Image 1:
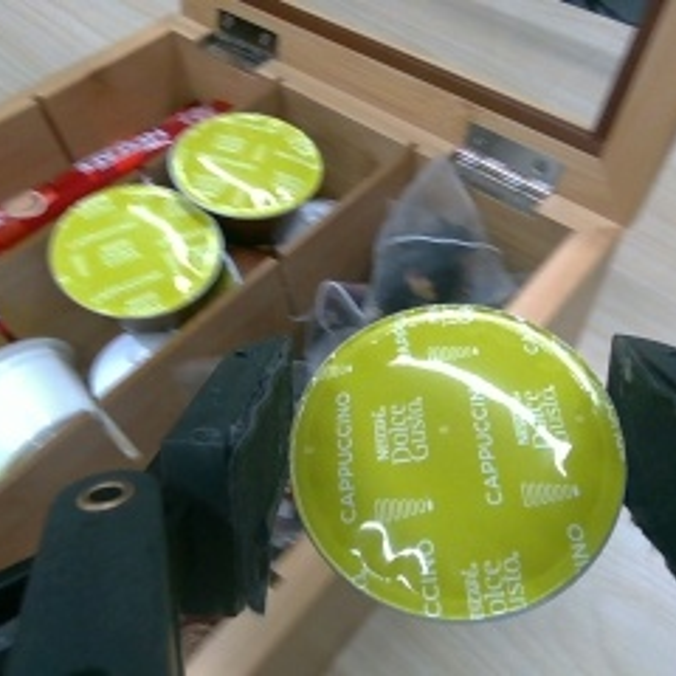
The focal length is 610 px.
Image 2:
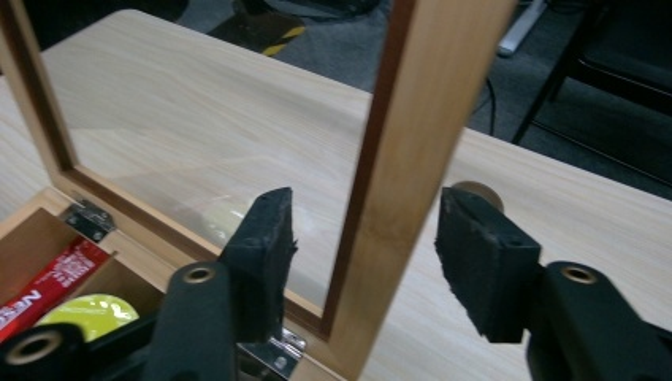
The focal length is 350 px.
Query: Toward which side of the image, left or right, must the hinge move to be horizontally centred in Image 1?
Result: left
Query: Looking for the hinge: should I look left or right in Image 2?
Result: left
